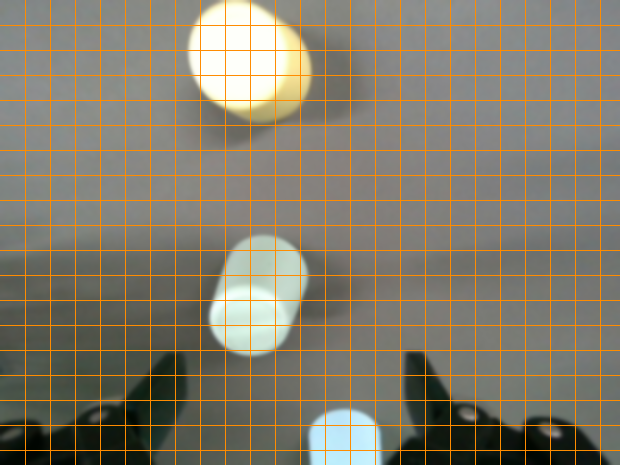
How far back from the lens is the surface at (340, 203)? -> 31.8 cm
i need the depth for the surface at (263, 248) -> 30.8 cm
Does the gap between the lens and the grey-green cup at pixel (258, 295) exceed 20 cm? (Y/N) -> Y
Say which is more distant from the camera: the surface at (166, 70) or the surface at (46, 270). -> the surface at (46, 270)
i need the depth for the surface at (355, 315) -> 35.1 cm
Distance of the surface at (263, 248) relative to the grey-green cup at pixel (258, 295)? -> 6.6 cm
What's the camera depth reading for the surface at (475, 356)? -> 36.4 cm
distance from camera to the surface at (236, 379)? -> 37.4 cm
